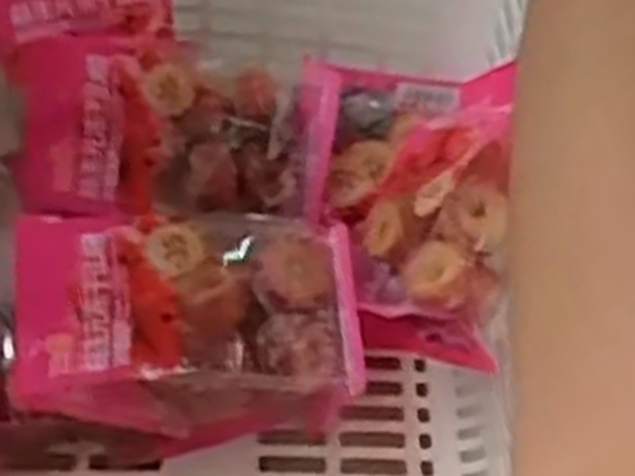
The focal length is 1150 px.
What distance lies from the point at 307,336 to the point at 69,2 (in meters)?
0.189

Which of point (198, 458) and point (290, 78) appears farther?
point (290, 78)

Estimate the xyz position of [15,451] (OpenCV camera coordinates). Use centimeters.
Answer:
(-12.3, 8.7, 48.7)

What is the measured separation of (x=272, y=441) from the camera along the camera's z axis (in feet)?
1.638

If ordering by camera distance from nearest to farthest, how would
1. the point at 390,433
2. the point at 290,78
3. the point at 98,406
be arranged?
1. the point at 98,406
2. the point at 390,433
3. the point at 290,78

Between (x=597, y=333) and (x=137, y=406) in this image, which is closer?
(x=597, y=333)

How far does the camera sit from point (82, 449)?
0.492m

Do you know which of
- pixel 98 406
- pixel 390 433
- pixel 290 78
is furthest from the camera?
pixel 290 78

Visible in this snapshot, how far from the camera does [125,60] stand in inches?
20.68

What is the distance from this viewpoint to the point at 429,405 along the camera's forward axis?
0.515m

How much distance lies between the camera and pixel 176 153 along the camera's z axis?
52.8 centimetres

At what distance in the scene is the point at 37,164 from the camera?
543 millimetres

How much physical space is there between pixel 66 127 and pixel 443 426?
8.61 inches

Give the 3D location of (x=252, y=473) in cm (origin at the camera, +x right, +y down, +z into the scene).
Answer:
(-2.7, 9.9, 49.1)

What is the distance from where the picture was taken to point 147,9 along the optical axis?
539 mm

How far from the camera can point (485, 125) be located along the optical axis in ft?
1.564

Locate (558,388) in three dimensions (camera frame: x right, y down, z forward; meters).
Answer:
(0.047, 0.029, 0.221)

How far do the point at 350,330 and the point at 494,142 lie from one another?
0.321 ft

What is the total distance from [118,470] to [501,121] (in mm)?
216

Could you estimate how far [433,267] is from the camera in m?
0.471

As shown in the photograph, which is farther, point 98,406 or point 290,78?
point 290,78

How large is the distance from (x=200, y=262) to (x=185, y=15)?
17.9 cm

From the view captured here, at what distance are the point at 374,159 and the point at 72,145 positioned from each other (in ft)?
0.458
